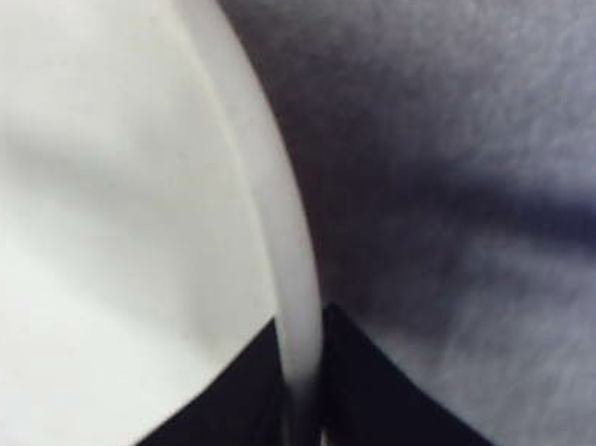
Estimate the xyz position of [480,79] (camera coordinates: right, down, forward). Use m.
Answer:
(0.037, -0.029, 0.139)

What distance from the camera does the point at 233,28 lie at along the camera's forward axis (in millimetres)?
157

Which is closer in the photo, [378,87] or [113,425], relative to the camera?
[378,87]

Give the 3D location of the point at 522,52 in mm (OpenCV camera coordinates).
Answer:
(44, -34, 134)

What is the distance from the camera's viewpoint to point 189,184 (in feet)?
0.49

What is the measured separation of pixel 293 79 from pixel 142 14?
36 millimetres

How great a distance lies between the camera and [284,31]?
0.502 feet

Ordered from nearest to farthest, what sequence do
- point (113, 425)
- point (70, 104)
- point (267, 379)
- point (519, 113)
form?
1. point (267, 379)
2. point (519, 113)
3. point (70, 104)
4. point (113, 425)

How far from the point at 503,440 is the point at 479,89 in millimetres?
81

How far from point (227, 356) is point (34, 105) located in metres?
0.07

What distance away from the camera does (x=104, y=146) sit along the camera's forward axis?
0.16 metres

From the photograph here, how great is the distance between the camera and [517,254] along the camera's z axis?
14.7 centimetres

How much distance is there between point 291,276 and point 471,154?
2.18 inches

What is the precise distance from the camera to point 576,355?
148mm

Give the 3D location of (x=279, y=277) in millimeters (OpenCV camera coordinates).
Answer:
(-3, 9, 110)

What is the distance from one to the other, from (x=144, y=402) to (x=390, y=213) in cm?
7.6

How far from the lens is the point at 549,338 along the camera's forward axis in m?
0.15

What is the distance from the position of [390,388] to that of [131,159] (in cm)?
8.7

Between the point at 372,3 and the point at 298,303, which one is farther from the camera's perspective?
the point at 372,3

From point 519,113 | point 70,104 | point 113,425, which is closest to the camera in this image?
point 519,113

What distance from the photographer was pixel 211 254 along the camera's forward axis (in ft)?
0.50

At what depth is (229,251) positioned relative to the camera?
150mm

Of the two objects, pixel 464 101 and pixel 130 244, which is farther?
pixel 130 244
